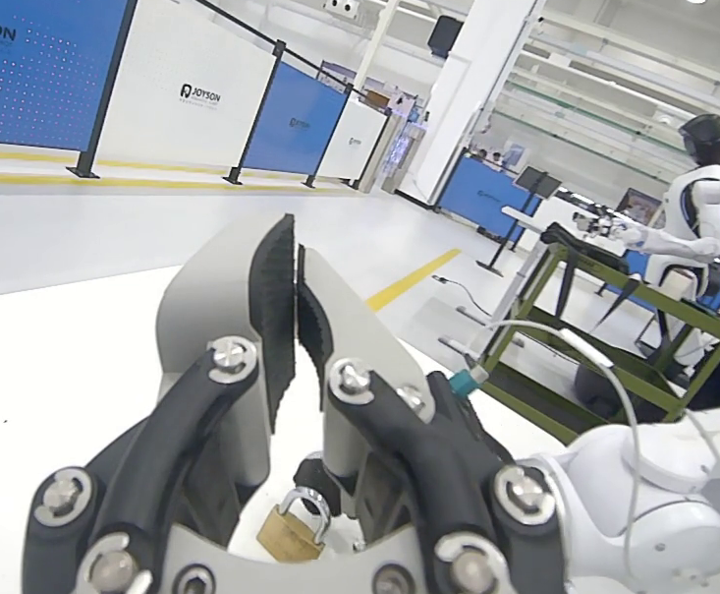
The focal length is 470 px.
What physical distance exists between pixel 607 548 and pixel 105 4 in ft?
8.788

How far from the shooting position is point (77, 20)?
1.925 meters

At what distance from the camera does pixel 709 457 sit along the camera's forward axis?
33.4cm

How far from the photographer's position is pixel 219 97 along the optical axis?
3057mm

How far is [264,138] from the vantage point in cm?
380.3

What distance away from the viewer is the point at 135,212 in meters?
2.228

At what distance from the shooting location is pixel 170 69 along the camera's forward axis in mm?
2557

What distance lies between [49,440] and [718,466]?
46.7cm

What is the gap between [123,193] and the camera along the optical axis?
2.352m

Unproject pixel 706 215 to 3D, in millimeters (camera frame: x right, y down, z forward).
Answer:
(1642, -383, 2302)

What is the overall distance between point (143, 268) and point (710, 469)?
6.197 ft

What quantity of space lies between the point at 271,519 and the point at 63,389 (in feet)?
0.680

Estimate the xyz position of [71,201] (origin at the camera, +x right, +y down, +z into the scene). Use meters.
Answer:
(-1.326, -0.435, 1.994)

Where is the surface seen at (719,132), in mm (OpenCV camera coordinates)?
(1790, -814, 2371)

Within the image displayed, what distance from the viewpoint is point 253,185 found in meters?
3.743

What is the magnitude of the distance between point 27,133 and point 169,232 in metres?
0.825

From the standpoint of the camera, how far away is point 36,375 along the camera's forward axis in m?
0.378

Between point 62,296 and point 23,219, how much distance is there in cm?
159.5
